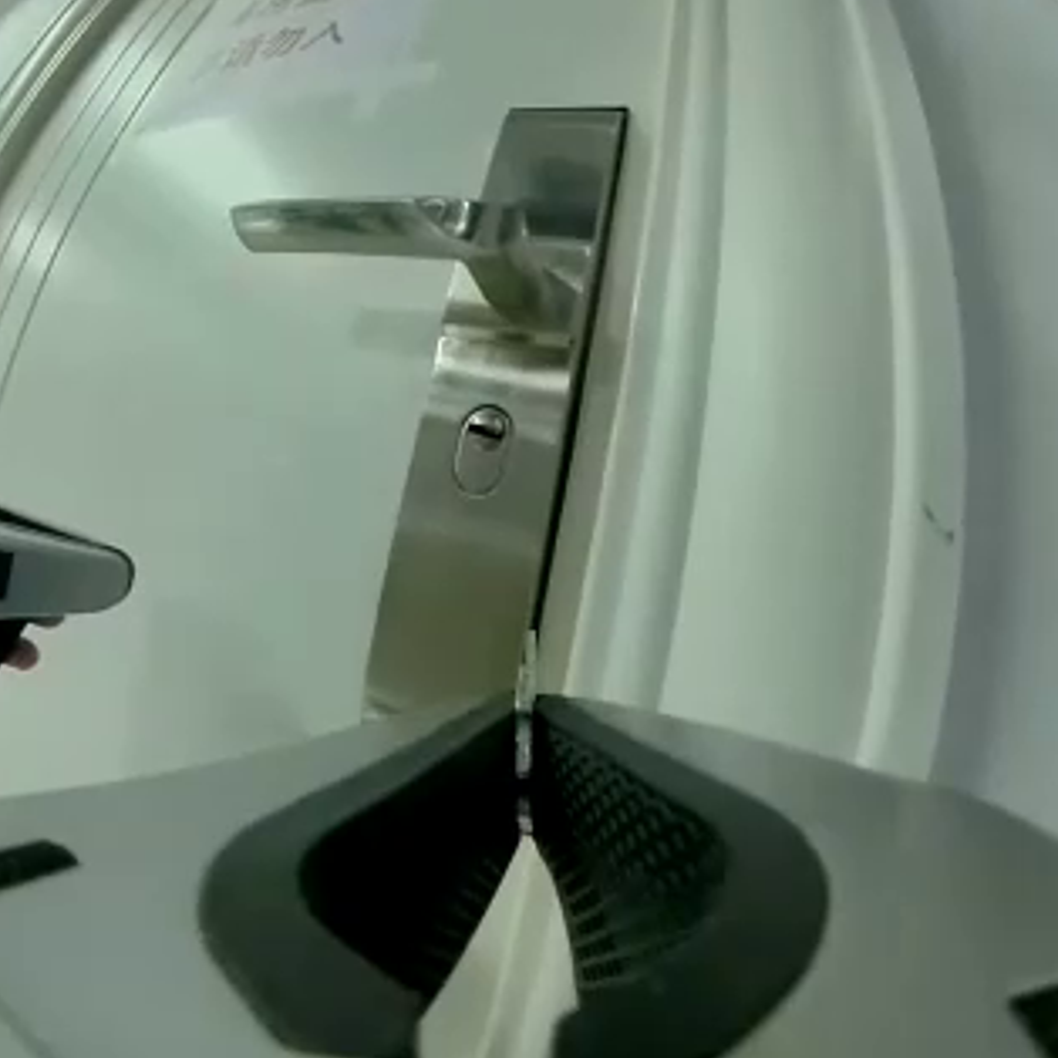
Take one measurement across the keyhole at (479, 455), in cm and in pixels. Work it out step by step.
Physical span ≈ 4.0 cm
Endpoints: (470, 492), (492, 404)
Span in pixels = √((492 − 470)² + (492 − 404)²) = 91 px
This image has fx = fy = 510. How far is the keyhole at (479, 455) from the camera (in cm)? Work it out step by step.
Depth = focal length × physical span ÷ span in pixels = 510 × 4.0 ÷ 91 = 22.4 cm
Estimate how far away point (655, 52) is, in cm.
26.7
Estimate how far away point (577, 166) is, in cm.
25.1
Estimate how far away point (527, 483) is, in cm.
21.4
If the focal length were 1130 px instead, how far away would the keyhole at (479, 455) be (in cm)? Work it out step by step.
Depth = focal length × physical span ÷ span in pixels = 1130 × 4.0 ÷ 91 = 49.7 cm
